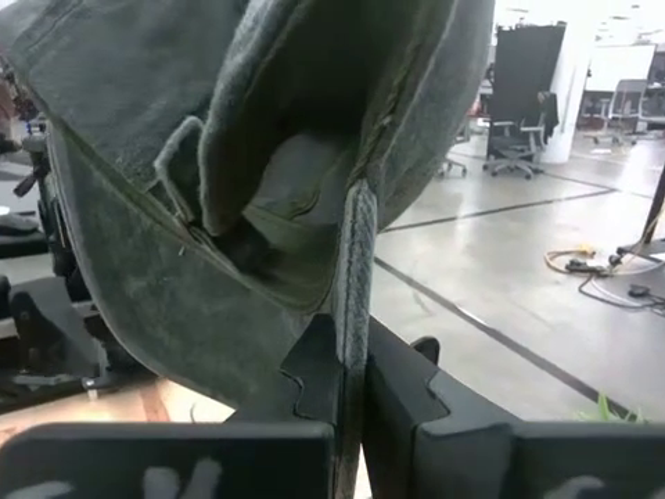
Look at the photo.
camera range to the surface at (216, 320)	14.2 cm
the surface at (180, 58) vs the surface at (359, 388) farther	The surface at (180, 58)
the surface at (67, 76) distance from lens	11.6 cm
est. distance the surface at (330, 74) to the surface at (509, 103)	578.7 cm
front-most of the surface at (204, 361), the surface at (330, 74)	The surface at (330, 74)
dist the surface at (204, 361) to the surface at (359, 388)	7.8 cm
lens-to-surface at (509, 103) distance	527.7 cm
